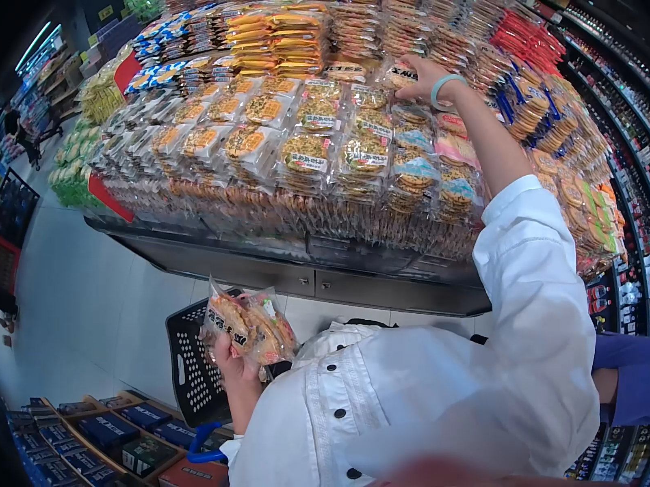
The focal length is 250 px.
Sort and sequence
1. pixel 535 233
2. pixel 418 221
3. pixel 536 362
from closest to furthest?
1. pixel 536 362
2. pixel 535 233
3. pixel 418 221

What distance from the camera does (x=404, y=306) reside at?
4.224ft

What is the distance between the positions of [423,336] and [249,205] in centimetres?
40.7

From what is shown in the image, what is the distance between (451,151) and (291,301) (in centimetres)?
124.8

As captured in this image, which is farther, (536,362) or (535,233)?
(535,233)

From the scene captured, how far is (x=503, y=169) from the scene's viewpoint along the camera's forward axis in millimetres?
253

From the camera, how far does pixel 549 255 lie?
6.83 inches

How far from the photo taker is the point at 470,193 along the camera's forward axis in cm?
37.4

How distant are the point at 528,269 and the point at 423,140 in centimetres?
31.1

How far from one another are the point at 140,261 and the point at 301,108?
1.50 m

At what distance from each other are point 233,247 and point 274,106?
0.54 meters

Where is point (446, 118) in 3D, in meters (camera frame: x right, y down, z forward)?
(0.244, -0.265, 0.428)

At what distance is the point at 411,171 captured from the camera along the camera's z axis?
1.227 feet

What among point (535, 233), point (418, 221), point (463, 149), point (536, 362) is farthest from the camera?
point (418, 221)

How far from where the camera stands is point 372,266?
0.75 meters

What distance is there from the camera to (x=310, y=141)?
383 millimetres

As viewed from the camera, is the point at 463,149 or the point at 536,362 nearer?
the point at 536,362

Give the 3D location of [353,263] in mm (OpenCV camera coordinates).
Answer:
(85, 58, 750)

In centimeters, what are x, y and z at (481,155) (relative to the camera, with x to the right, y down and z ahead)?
(21.1, -12.5, 28.0)

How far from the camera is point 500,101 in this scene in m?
0.42

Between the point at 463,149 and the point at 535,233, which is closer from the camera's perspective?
the point at 535,233

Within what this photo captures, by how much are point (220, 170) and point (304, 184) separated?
0.532 ft

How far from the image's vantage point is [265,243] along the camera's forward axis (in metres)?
0.74
